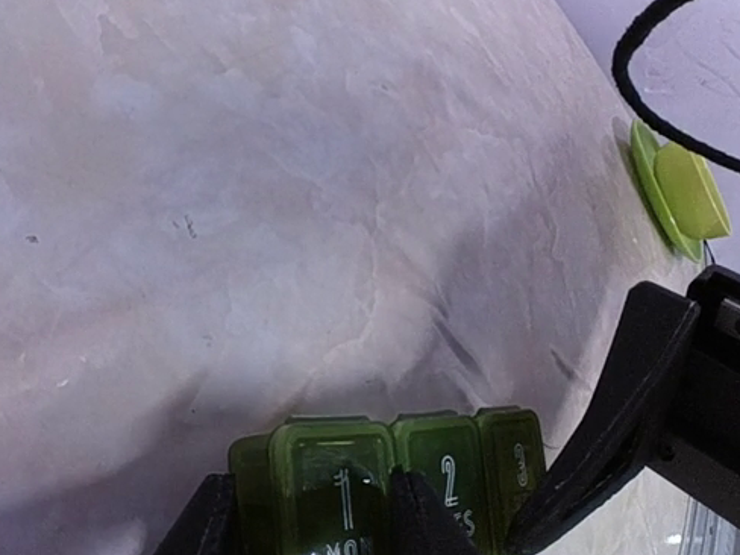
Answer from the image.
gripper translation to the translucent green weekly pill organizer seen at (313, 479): left: 0.0 cm, up: 0.9 cm, back: 0.3 cm
